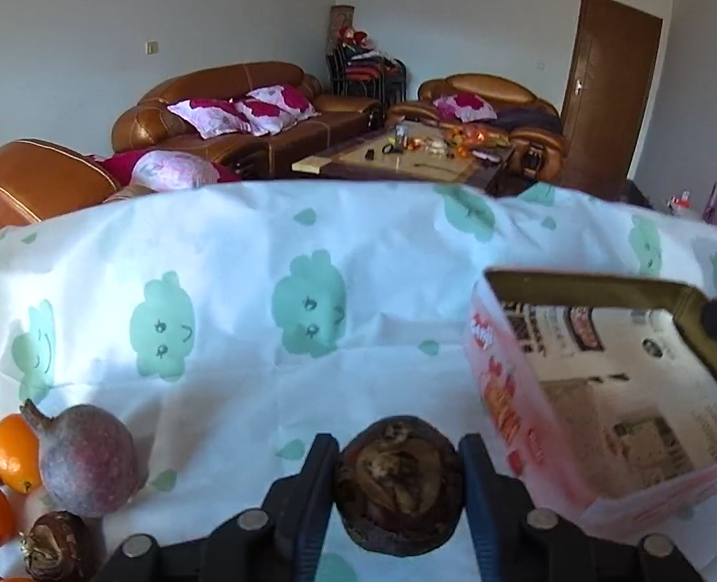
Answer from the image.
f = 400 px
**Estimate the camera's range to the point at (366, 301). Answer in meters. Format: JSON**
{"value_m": 0.237}

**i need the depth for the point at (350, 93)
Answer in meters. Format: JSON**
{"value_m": 3.676}

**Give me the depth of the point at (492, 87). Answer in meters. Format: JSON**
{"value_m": 3.339}

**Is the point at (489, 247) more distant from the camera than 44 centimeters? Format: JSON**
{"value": false}

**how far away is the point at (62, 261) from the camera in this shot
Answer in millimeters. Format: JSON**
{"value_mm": 206}

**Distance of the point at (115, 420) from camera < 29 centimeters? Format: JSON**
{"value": true}

